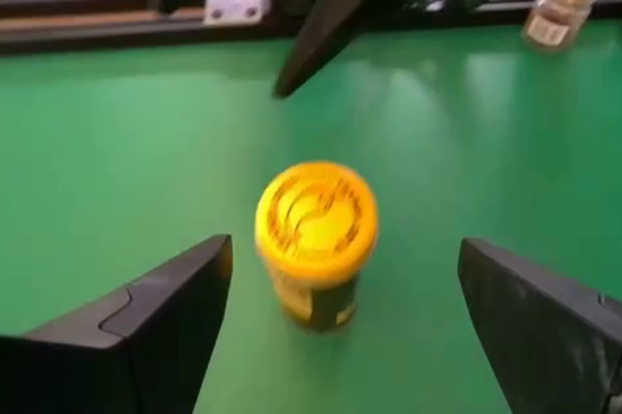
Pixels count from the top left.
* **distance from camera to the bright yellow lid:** 6.3 inches
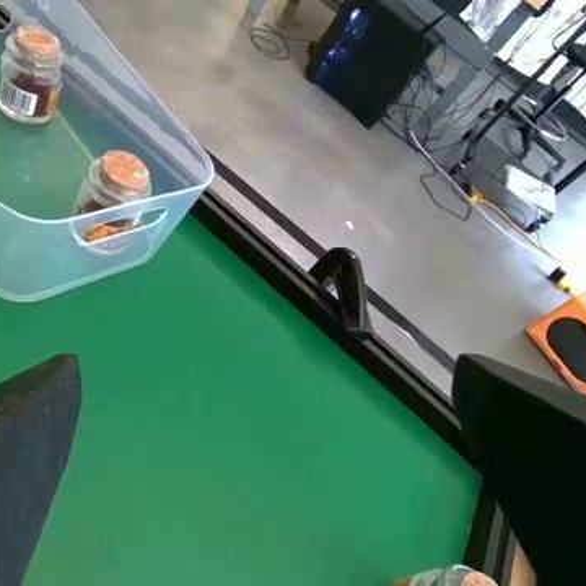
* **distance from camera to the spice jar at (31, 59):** 14.2 inches
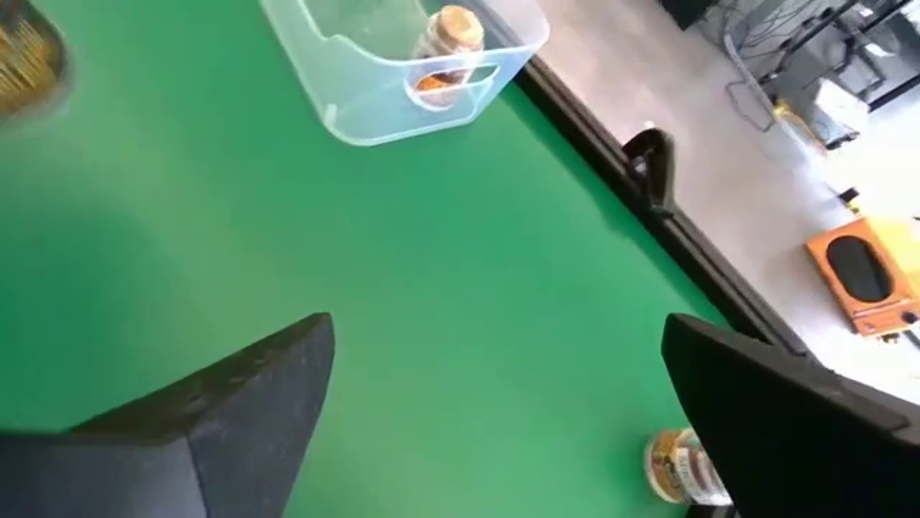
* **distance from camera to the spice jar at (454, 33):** 11.1 inches
